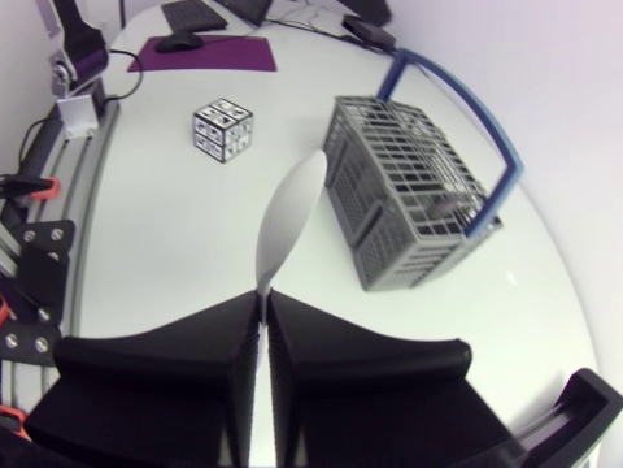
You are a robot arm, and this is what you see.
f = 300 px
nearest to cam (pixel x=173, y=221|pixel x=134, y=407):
pixel x=134, y=407
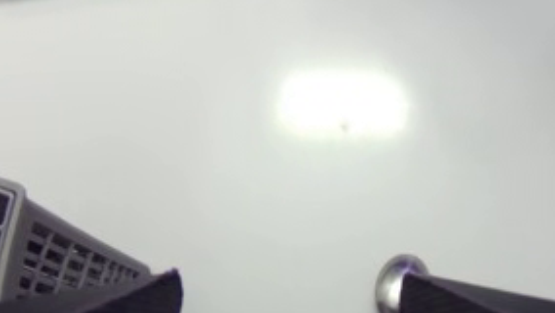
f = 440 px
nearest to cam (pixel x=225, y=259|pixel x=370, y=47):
pixel x=225, y=259
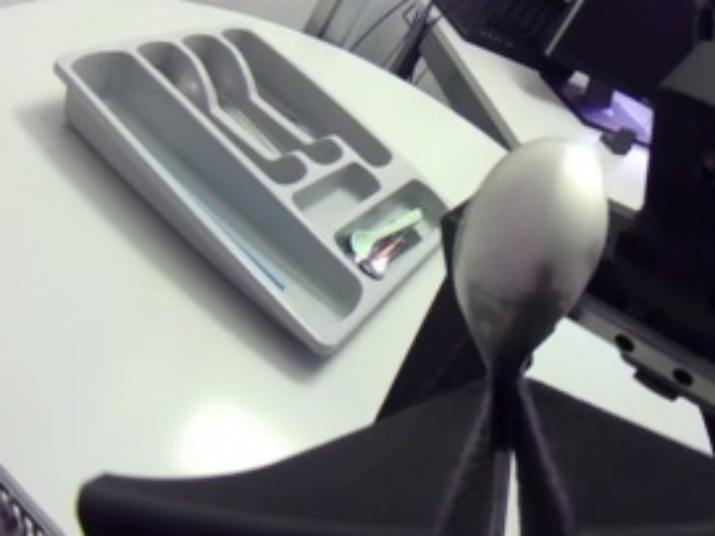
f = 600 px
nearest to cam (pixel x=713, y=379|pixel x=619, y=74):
pixel x=713, y=379
